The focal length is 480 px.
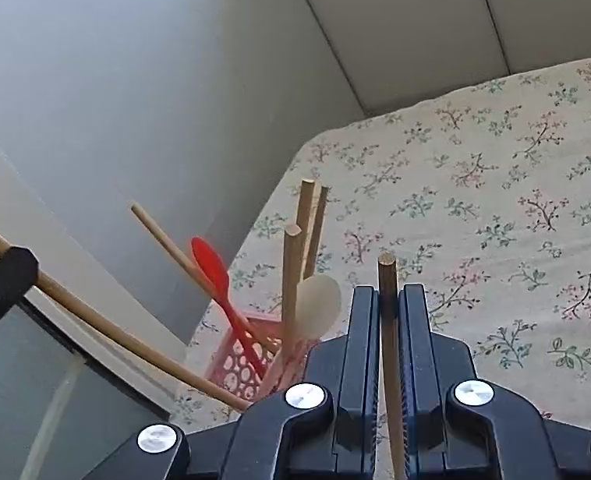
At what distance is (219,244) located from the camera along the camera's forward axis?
2.536 feet

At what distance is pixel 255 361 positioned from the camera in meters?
0.374

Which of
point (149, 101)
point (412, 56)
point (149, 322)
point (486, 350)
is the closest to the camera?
point (486, 350)

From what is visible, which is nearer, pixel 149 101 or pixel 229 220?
pixel 149 101

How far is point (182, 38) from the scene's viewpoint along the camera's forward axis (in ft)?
2.369

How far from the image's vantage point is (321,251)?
554 millimetres

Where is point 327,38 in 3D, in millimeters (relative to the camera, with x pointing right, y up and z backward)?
(67, 493, -1104)

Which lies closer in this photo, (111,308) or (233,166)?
(111,308)

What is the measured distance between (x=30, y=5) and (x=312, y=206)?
49.5 centimetres

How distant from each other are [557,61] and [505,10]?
0.179 m

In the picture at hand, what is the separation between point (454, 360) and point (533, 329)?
0.301 metres

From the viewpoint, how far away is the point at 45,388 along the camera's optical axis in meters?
0.394

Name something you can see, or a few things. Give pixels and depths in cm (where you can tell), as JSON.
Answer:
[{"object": "white spoon", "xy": [318, 299], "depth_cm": 29.9}, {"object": "red spoon", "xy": [213, 268], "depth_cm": 36.5}, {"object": "darker chopstick", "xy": [388, 330]}, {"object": "pink basket", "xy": [248, 358], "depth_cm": 37.5}]

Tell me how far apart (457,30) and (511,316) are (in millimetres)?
824

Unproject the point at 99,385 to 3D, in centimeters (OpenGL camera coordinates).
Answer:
(-19.8, -14.6, -43.2)

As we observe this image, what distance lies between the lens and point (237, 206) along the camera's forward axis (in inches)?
32.07

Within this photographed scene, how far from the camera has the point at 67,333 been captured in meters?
0.403

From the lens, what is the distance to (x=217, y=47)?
79.3 cm
